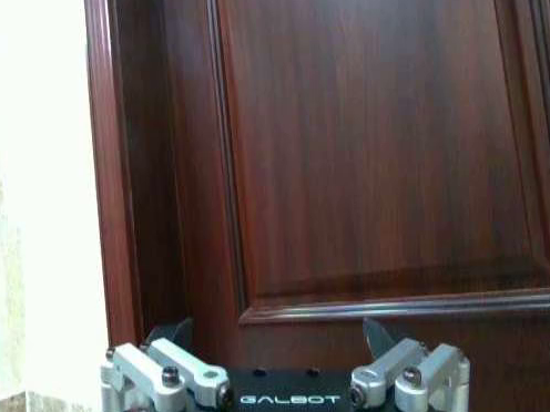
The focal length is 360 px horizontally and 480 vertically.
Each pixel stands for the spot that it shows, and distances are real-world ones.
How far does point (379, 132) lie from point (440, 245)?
0.118 m

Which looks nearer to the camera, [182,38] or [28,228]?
[182,38]

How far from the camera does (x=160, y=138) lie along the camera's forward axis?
0.609m

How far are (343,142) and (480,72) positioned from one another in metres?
0.155

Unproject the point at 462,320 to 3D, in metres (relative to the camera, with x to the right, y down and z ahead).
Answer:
(0.194, 0.089, 0.382)

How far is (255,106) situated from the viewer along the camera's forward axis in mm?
541

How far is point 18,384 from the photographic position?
2.457ft

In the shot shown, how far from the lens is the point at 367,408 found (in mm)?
126

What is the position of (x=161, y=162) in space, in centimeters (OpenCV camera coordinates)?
(-19.0, -5.6, 60.5)

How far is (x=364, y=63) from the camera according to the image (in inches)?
17.68

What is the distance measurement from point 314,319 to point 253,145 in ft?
0.682

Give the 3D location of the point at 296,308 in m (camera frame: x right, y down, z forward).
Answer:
(0.030, 0.104, 0.496)

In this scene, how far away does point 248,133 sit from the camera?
0.547 meters

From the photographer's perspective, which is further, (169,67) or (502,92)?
(169,67)

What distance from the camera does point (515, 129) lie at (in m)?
0.362

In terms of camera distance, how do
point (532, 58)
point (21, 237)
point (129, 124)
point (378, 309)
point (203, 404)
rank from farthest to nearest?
point (21, 237) → point (129, 124) → point (378, 309) → point (532, 58) → point (203, 404)

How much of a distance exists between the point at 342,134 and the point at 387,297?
0.159 m

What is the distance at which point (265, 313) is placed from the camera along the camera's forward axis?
0.524 meters

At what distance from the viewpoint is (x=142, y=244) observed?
0.562 meters

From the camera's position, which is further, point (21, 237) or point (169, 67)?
point (21, 237)

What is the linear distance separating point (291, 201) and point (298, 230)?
33mm

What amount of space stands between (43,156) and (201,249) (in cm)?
45.2

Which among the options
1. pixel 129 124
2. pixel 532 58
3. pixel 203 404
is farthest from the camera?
pixel 129 124
